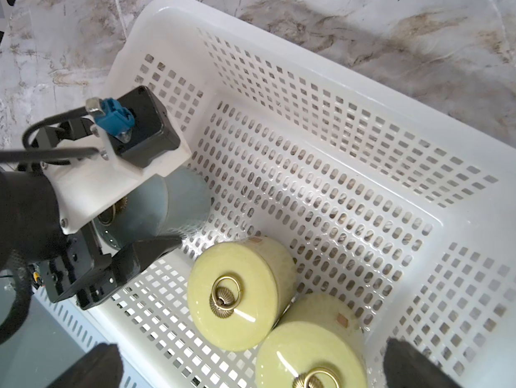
<question>Could you estimate how far the tea canister near 173,203 is from the fingertips of the gripper? Report lengths in millimetres. A rough figure will do.</question>
<answer>178 mm</answer>
<question>how far left-right is the basket near 379,98 relative to the hand
Report lengths in millimetres. A rough figure will do.</question>
<answer>right 79 mm</answer>
<question>How far ahead, along the approach direction, is the basket near 379,98 from the gripper fingers? Report lengths in millimetres. A rough figure will do.</question>
<answer>125 mm</answer>
